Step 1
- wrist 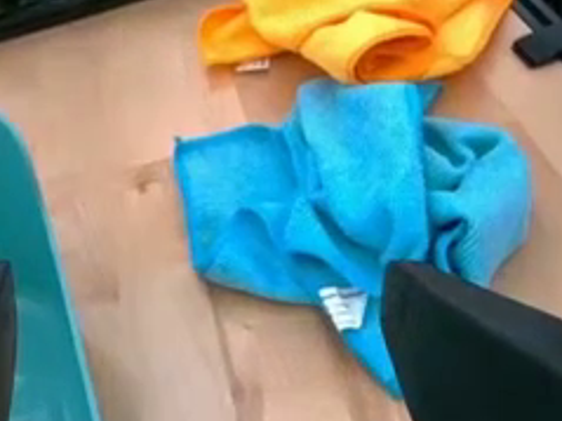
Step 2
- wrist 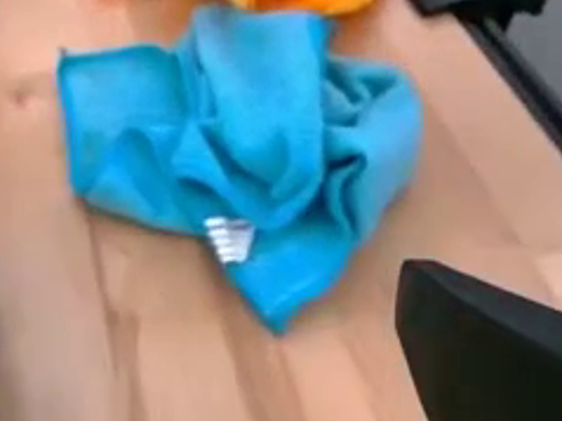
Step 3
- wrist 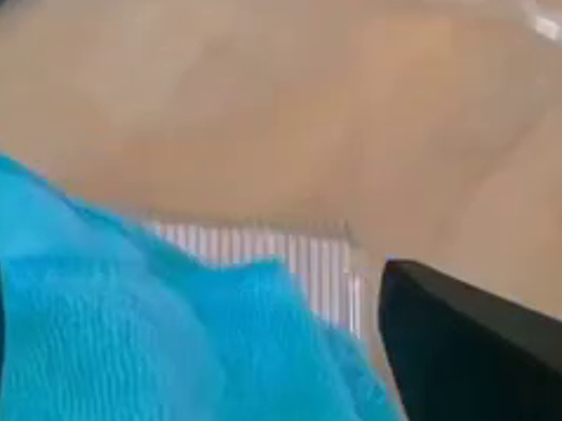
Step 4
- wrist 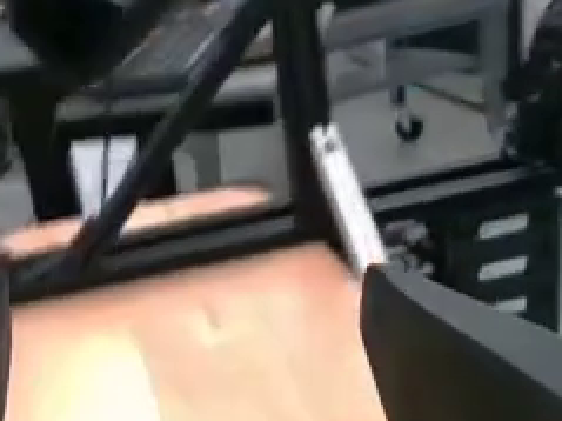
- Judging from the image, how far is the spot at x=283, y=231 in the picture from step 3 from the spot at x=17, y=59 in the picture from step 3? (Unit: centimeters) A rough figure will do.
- 10 centimetres
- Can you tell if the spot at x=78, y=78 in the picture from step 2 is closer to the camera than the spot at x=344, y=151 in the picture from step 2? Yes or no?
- no
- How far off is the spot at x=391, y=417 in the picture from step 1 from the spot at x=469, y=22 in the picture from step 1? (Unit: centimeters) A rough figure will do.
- 28 centimetres
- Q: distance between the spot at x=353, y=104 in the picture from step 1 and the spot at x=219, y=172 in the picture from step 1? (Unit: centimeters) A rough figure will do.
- 9 centimetres
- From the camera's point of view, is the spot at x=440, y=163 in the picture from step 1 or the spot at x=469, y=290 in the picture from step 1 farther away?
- the spot at x=440, y=163 in the picture from step 1
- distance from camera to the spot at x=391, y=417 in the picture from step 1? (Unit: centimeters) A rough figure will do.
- 34 centimetres
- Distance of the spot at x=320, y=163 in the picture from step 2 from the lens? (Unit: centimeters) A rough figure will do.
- 33 centimetres
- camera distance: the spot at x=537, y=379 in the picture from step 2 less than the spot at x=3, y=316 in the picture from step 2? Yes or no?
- yes
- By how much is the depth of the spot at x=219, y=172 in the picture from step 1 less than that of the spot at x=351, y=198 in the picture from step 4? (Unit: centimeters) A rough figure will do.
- 22 centimetres
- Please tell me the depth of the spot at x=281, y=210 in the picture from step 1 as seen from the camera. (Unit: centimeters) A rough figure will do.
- 39 centimetres
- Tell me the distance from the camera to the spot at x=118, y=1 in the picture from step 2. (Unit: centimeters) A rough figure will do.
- 48 centimetres
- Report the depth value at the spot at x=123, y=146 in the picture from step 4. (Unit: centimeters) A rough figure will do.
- 110 centimetres
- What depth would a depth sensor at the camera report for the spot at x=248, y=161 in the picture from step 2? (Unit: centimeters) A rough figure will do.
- 34 centimetres
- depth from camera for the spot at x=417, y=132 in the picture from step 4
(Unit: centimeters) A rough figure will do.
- 359 centimetres
